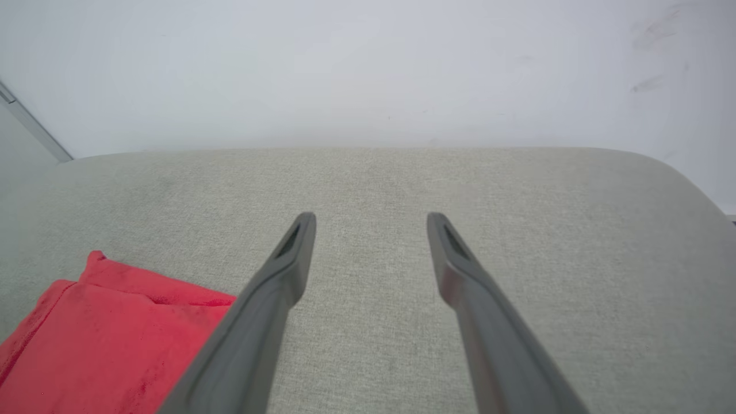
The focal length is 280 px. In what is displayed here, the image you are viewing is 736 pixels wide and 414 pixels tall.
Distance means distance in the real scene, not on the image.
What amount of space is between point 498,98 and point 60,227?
707 millimetres

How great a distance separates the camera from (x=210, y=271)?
0.904ft

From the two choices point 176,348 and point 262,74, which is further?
point 262,74

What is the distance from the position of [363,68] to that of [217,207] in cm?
34.9

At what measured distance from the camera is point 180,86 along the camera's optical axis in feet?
1.943

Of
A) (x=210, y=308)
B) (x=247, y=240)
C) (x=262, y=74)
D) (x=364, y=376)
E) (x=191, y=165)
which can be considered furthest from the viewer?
(x=262, y=74)

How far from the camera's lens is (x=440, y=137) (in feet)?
1.891

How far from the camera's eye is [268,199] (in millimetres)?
349

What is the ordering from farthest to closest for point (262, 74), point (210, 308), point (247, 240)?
1. point (262, 74)
2. point (247, 240)
3. point (210, 308)

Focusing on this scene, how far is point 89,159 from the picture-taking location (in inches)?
21.33

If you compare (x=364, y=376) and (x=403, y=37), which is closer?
(x=364, y=376)

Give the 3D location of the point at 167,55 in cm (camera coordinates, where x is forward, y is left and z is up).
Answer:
(54.8, 39.9, 29.8)

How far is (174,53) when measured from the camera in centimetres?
54.4

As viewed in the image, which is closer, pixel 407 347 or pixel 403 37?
pixel 407 347

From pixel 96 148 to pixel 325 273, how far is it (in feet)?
3.026

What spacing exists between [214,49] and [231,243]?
43.1 centimetres

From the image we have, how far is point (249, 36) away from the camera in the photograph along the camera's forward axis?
0.500 meters

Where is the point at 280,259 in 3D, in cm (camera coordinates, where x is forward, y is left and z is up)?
(8.3, 2.5, -1.6)

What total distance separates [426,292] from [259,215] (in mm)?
208

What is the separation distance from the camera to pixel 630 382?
17.8cm

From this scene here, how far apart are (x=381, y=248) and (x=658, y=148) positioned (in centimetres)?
61.5

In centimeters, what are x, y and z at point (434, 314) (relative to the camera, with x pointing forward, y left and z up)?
(22.3, -5.5, -8.8)

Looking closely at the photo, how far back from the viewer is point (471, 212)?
0.980ft
